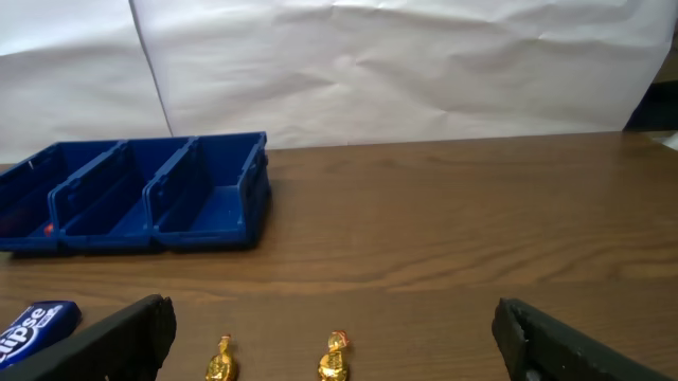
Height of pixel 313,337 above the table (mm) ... 0
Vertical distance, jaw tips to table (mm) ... 169
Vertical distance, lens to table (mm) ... 246
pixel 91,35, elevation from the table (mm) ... 206
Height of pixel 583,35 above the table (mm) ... 165
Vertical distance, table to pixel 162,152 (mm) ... 63
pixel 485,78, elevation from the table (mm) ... 108
